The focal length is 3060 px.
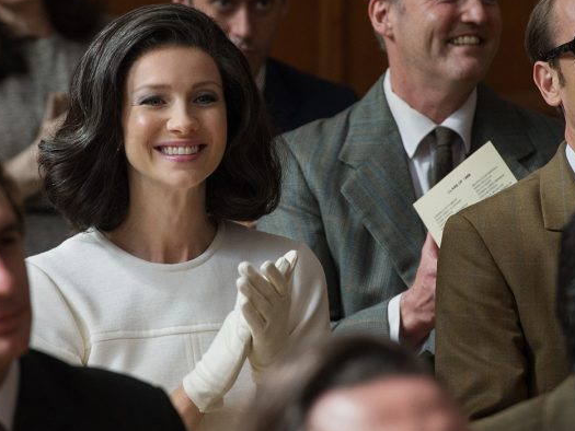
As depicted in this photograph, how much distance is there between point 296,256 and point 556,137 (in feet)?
4.74

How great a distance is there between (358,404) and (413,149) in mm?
3447

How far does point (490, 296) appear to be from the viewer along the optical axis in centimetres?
494

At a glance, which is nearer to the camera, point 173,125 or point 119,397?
point 119,397

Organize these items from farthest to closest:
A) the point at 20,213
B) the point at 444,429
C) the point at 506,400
the point at 506,400
the point at 20,213
the point at 444,429

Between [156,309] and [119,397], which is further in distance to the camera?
[156,309]

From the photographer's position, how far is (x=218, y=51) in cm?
534

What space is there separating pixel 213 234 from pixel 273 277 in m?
0.53

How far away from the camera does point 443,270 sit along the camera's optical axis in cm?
509

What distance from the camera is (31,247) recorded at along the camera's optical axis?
7327 millimetres

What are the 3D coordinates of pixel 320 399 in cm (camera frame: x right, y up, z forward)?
(3, -18, 300)

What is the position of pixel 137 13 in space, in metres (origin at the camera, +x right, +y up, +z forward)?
(-0.26, 0.35, 5.29)

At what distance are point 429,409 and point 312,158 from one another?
3410mm

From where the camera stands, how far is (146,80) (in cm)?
522

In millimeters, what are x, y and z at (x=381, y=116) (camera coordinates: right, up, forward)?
(198, 208, 6416)

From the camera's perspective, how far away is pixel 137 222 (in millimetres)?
5274

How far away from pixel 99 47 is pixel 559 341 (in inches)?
39.1

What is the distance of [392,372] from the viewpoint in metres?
3.02

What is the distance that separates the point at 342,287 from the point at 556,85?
92cm

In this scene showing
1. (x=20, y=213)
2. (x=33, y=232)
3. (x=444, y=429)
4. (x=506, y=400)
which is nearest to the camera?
(x=444, y=429)

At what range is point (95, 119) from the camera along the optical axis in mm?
5226

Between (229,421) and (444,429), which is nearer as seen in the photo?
(444,429)

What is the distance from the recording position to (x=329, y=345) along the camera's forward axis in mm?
3087
